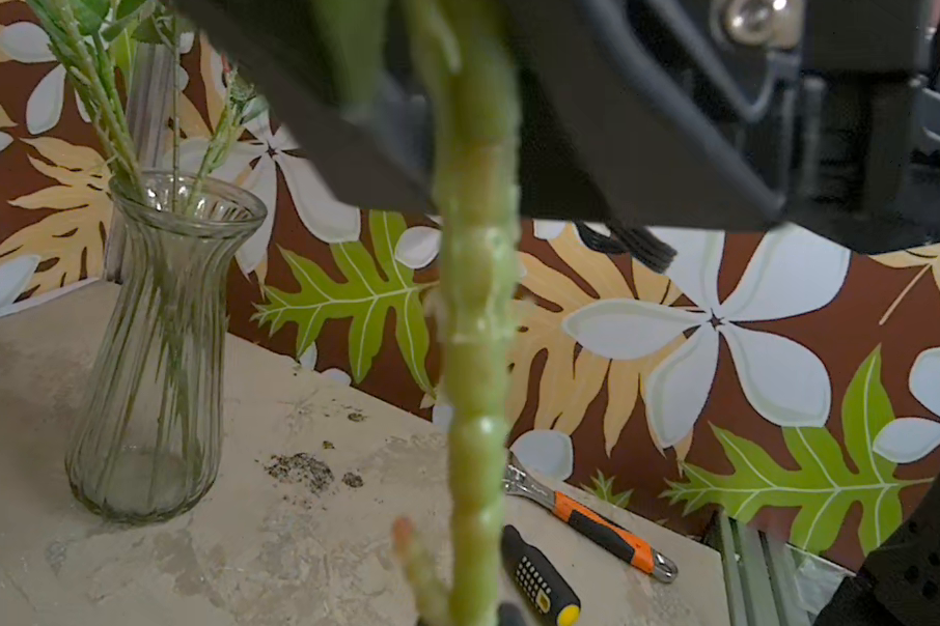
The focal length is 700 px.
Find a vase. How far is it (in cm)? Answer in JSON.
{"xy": [143, 455], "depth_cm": 46.7}
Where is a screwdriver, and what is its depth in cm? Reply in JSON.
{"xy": [551, 598], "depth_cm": 49.9}
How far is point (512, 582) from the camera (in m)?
0.535
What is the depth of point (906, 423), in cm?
65.3
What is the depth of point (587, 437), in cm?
74.5
